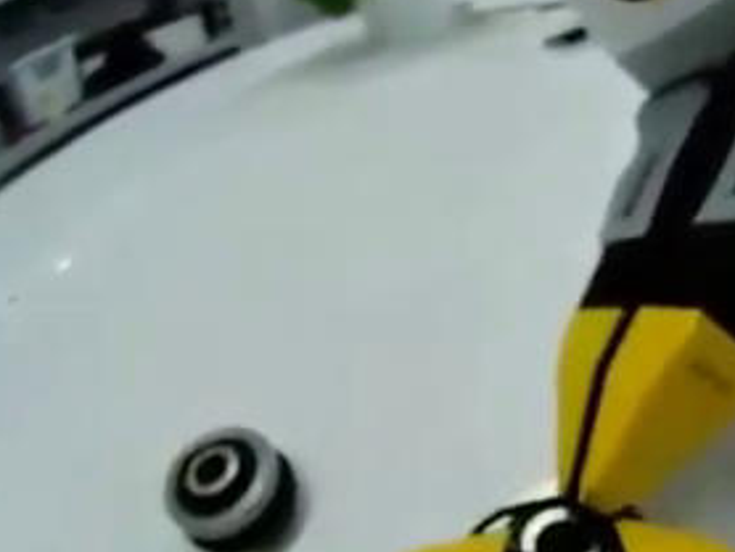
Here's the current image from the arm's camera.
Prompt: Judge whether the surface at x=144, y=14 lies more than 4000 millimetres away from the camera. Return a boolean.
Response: False

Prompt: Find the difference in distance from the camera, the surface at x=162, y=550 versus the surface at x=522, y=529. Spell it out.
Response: Forty-eight millimetres

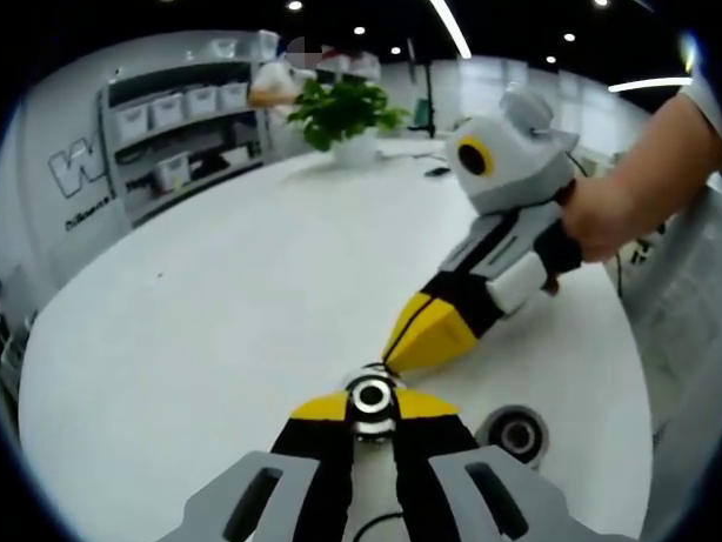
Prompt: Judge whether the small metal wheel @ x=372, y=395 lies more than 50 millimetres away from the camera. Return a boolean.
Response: True

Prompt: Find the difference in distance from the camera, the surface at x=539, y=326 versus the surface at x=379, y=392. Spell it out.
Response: Forty-four millimetres

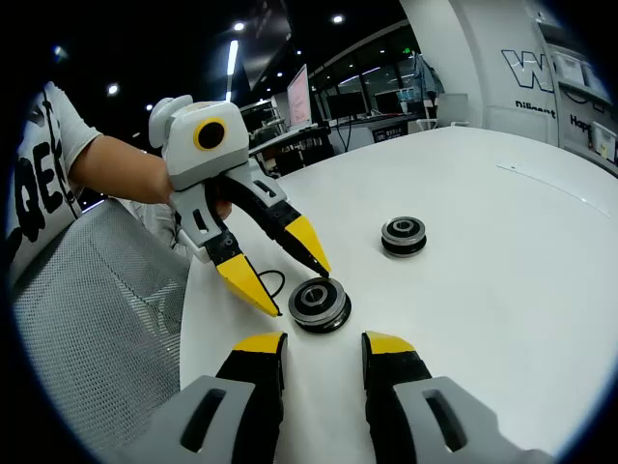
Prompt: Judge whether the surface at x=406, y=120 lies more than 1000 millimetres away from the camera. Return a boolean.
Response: True

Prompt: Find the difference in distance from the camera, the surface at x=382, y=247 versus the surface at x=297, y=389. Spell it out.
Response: Ninety-one millimetres

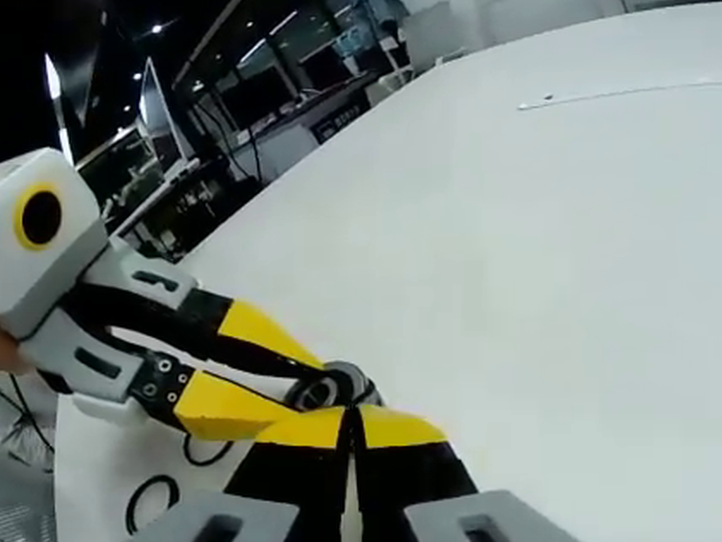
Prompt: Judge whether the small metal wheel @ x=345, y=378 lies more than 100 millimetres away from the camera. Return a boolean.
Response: True

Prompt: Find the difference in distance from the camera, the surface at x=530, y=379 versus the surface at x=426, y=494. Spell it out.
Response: Fifty-four millimetres

